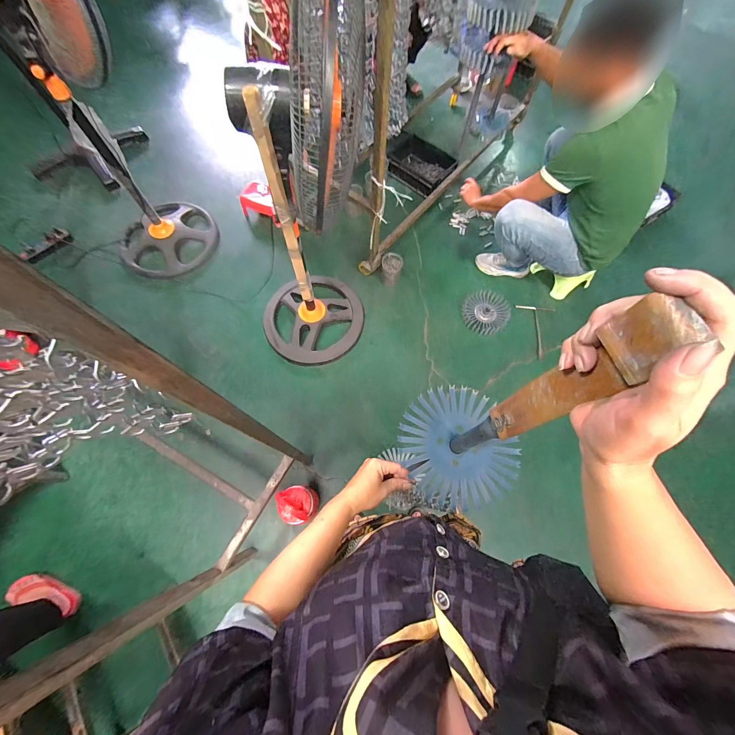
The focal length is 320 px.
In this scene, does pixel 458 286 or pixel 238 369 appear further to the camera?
pixel 458 286

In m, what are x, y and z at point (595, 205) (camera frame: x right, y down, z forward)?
(0.866, -0.614, 1.203)

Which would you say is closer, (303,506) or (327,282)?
(303,506)

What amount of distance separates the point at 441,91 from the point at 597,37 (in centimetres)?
132.0

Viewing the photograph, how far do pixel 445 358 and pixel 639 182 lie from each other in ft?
3.077

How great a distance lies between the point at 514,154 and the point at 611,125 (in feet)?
4.527

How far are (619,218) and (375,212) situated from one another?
93.6 cm

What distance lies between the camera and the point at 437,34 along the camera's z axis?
1.756m

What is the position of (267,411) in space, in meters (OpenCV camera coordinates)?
(-0.443, 0.193, 1.404)

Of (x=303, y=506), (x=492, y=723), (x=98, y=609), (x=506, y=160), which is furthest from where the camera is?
(x=506, y=160)

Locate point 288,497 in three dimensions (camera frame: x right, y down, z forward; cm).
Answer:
(-26.7, 43.6, 106.5)

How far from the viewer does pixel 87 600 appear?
1.175 m

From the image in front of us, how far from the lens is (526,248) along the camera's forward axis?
1315 mm

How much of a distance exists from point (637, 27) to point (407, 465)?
64.54 inches

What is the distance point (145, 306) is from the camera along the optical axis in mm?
1596

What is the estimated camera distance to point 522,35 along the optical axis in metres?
1.049

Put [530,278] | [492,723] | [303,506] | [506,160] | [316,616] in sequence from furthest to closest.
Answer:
[506,160] > [530,278] > [303,506] > [316,616] > [492,723]

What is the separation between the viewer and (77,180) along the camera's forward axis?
2009 millimetres

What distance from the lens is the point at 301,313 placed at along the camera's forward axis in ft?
4.833

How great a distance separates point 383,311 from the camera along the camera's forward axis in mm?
1592

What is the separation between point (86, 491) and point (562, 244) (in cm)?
222.5

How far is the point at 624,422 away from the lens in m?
0.181

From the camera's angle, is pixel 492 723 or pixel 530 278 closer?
pixel 492 723
